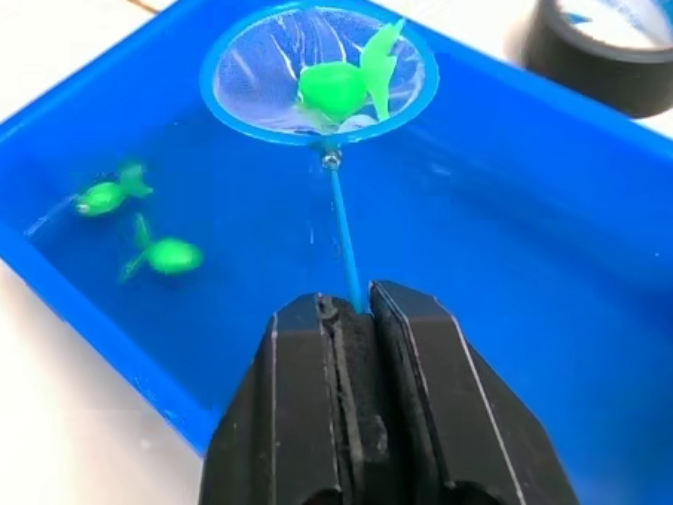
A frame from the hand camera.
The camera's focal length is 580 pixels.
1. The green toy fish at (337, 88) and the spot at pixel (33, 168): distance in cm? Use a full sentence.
The distance of the green toy fish at (337, 88) from the spot at pixel (33, 168) is about 15.8cm.
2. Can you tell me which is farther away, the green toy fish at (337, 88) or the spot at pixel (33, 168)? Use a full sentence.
Depth comparison of the green toy fish at (337, 88) and the spot at pixel (33, 168): the farther is the spot at pixel (33, 168).
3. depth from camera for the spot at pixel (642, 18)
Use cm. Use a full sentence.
From where the picture was taken, the spot at pixel (642, 18) is about 33.3cm away.
